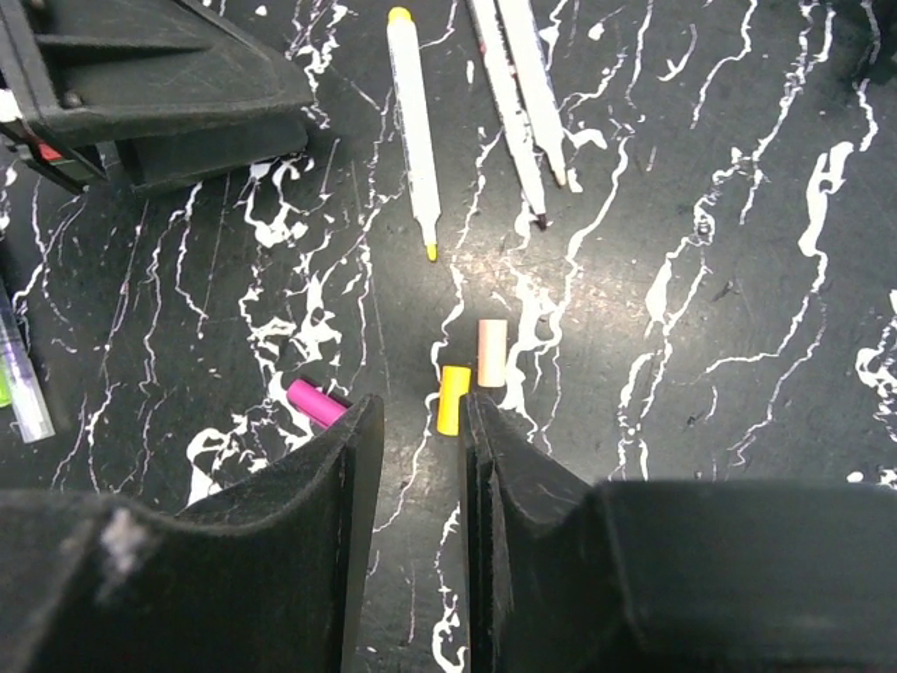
**In a mirrored, selfie-style preview of this shot, which way from the yellow cap near 456,377 is the pink cap near 303,396: left or right? Answer in JSON.**
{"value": "right"}

**Would pulling the yellow cap near 456,377 toward the pink cap near 303,396 mean dragging it to the left in the image? Answer in JSON.**
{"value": "yes"}

